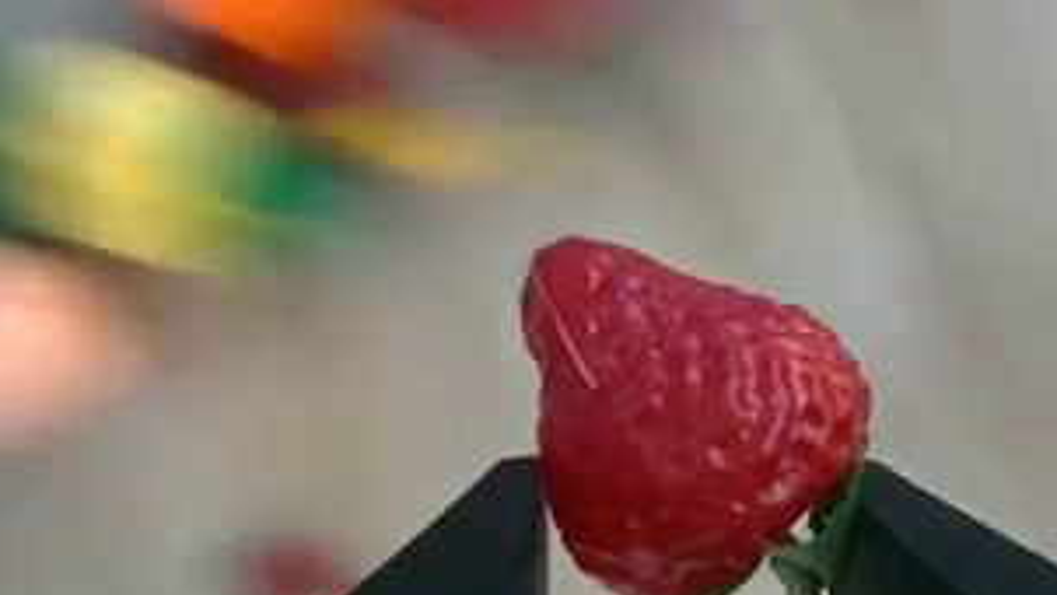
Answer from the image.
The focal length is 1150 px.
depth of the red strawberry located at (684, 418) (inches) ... 4
